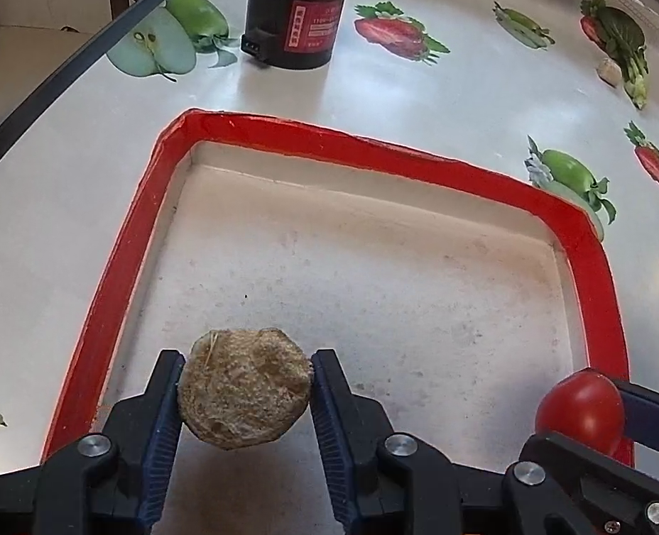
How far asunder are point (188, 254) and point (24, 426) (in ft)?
0.30

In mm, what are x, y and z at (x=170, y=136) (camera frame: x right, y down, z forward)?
(-60, -51, 155)

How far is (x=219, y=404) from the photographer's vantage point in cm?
9.7

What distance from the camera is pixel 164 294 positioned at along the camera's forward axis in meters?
0.15

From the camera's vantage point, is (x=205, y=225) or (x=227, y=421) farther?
(x=205, y=225)

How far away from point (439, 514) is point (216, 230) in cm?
13.9

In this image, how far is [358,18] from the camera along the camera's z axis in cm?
30.2

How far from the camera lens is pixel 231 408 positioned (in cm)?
9.7

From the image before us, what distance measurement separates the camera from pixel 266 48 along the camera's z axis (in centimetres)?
23.1

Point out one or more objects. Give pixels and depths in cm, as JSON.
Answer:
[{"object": "tomato", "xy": [581, 409], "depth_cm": 11.0}, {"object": "red-rimmed white tray", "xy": [339, 143], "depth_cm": 17.8}]

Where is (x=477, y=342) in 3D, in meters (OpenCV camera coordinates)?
(0.063, 0.031, 0.176)

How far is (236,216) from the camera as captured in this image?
7.01 inches

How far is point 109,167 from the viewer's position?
0.17 metres

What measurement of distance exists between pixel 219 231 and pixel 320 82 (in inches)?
4.96

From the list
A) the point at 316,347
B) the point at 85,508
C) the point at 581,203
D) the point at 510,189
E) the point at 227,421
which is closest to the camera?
the point at 85,508

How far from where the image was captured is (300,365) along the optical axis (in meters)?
0.11

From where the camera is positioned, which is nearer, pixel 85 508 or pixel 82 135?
pixel 85 508
